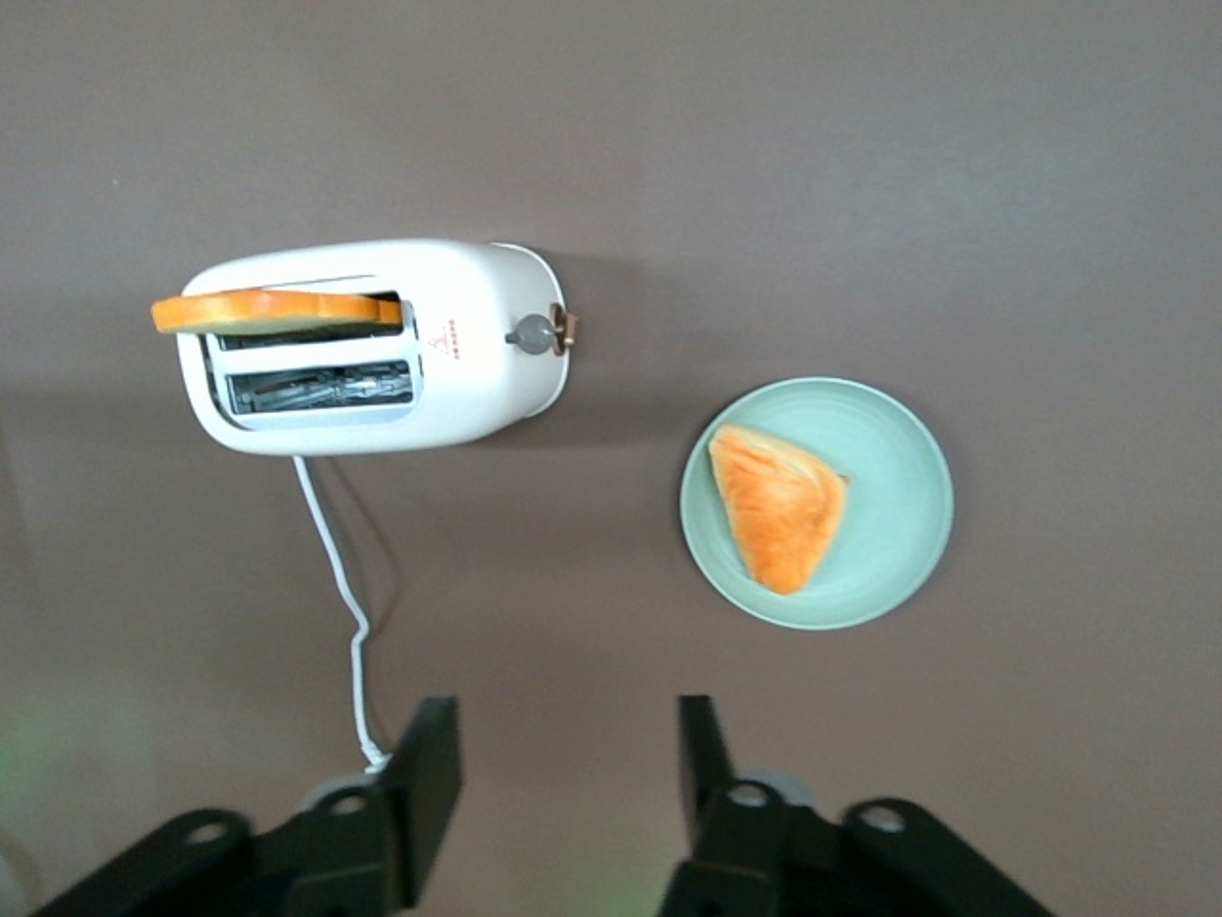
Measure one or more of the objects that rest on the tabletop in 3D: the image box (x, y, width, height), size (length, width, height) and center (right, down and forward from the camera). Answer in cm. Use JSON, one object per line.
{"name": "light green plate", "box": [680, 378, 273, 251], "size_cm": [20.0, 19.3, 1.6], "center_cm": [15.6, 3.6, 56.6]}

